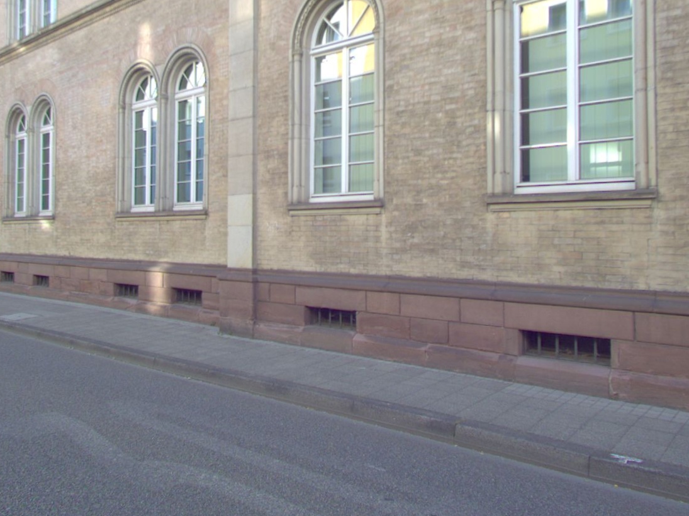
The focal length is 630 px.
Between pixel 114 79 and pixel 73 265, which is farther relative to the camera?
pixel 73 265

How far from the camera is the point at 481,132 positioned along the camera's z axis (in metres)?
6.63

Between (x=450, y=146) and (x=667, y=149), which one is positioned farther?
(x=450, y=146)

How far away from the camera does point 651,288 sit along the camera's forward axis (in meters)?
5.68

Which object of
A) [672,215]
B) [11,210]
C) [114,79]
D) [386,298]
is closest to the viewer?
[672,215]

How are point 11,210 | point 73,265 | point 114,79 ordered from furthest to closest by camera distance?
point 11,210
point 73,265
point 114,79

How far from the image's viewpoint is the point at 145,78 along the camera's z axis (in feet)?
37.7

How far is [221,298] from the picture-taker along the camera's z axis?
31.5ft

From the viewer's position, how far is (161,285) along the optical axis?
419 inches

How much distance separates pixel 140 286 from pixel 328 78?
16.6 ft

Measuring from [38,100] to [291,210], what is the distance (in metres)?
8.84

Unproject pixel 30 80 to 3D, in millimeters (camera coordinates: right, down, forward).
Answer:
(-7381, -4036, 13935)

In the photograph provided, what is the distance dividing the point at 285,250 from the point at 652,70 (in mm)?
4726

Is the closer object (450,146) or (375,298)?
(450,146)

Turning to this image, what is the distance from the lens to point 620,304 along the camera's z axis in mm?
5775

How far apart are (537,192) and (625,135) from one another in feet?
3.19

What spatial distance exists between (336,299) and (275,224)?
146cm

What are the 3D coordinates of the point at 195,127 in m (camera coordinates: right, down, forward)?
(-2.56, -2.17, 10.46)

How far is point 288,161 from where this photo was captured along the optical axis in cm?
832

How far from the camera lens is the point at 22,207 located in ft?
48.3

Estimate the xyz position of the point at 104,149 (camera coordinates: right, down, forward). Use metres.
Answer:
(-4.75, -2.07, 11.91)

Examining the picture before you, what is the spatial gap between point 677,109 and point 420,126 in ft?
8.27

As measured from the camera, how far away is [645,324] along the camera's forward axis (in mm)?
5672
